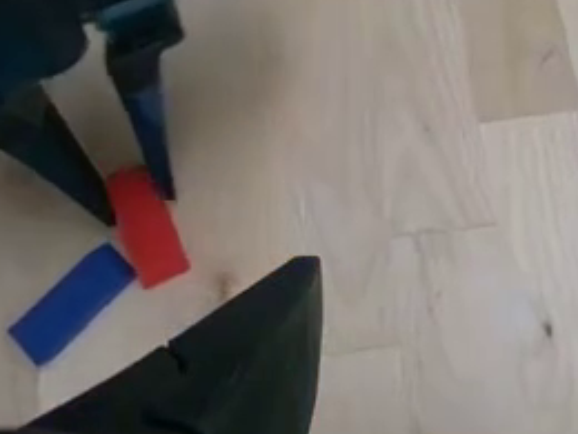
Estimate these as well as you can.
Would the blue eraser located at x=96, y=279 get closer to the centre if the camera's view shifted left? yes
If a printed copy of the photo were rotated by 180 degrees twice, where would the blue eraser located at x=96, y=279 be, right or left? left
